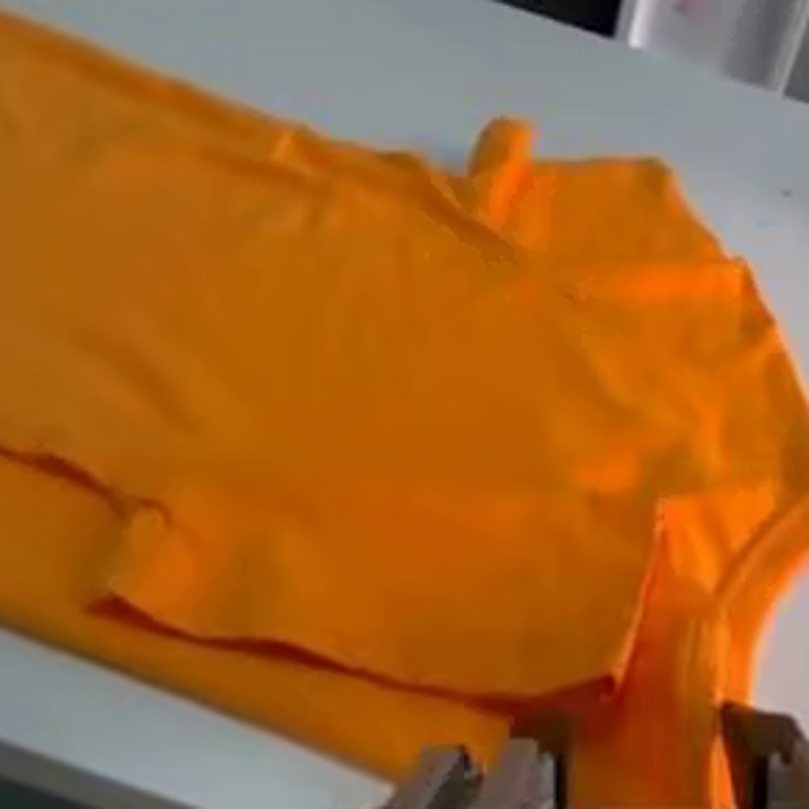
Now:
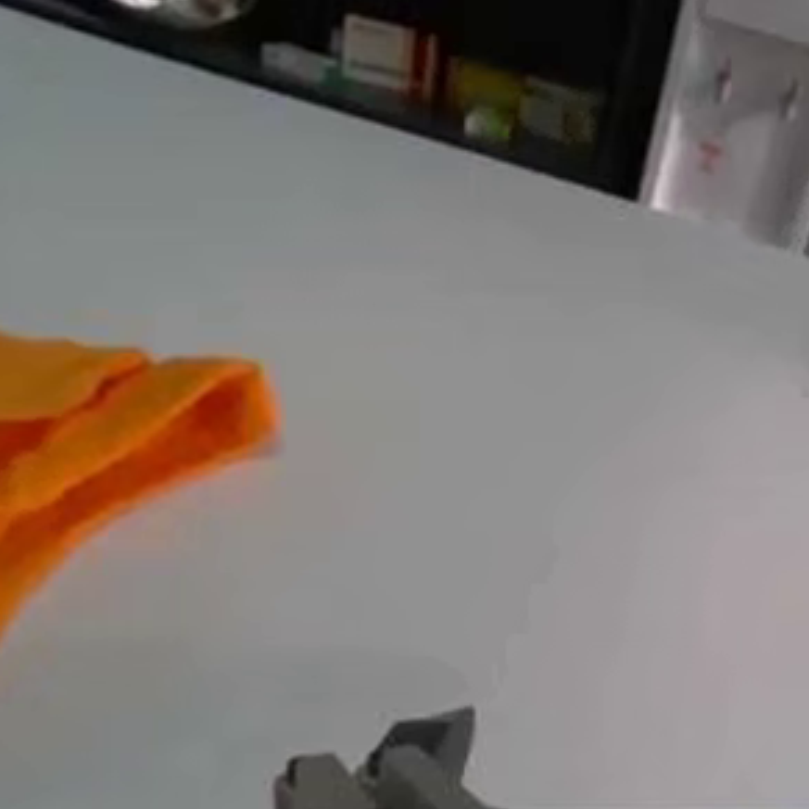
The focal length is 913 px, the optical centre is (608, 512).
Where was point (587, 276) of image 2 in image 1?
[561, 109]
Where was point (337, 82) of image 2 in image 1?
out of view
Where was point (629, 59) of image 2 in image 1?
out of view
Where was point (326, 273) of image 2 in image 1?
[310, 103]
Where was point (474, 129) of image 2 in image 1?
out of view
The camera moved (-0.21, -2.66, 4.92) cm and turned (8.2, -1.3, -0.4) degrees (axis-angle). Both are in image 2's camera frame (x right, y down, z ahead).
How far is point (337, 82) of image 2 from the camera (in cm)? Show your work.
Match in image 1: out of view, so can't triangulate
Depth by eye ~ 174.5 cm
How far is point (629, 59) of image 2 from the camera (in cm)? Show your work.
Match in image 1: out of view, so can't triangulate
Depth by eye ~ 151.0 cm
